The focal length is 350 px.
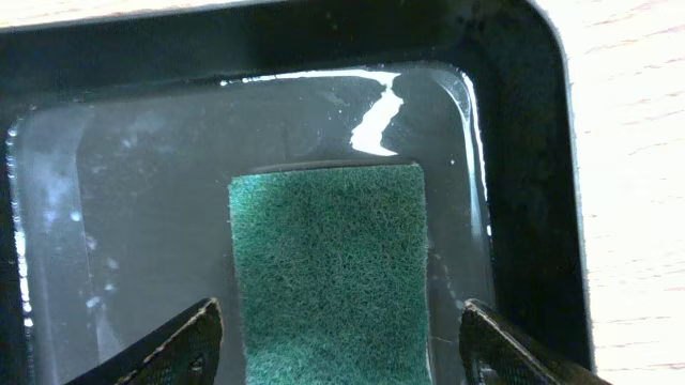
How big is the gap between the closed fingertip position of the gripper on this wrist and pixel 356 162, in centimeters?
5.6

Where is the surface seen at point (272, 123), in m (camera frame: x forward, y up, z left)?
(0.127, 0.025, 0.024)

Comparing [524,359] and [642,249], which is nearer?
[524,359]

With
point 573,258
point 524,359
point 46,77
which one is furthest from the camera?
point 46,77

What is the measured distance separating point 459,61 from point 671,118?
0.082m

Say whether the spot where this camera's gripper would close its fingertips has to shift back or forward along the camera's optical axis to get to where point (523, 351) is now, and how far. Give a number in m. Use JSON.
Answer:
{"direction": "back", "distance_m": 0.030}

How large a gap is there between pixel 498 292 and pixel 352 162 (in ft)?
0.231

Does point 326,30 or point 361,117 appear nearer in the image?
point 326,30

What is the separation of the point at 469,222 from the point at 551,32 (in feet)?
0.215

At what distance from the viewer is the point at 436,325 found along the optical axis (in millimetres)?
126

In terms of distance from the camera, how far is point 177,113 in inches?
5.00

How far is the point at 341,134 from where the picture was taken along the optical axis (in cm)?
12.6

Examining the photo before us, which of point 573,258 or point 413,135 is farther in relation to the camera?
point 413,135

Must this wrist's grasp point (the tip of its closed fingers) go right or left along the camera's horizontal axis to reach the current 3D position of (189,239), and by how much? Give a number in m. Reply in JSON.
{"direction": "left", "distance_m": 0.055}

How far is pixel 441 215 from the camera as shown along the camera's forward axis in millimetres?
126

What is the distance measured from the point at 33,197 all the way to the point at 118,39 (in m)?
0.075

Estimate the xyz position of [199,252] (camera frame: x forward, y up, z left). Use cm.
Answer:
(12.8, -2.3, 5.2)

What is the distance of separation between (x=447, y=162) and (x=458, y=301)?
0.051 m

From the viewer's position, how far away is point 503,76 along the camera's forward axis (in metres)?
0.108

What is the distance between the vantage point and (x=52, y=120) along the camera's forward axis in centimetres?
12.7

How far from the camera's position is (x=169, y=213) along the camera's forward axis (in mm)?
128

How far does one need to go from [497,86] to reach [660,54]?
0.224 ft

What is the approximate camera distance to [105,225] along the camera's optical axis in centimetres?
12.8

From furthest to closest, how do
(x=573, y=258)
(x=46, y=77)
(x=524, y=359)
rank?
(x=46, y=77) → (x=573, y=258) → (x=524, y=359)

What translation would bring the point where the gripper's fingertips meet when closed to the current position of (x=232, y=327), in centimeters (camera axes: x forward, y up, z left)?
(3.3, -1.6, 3.9)

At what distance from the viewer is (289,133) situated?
127mm

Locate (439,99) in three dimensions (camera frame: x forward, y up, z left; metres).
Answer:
(0.125, 0.033, -0.036)
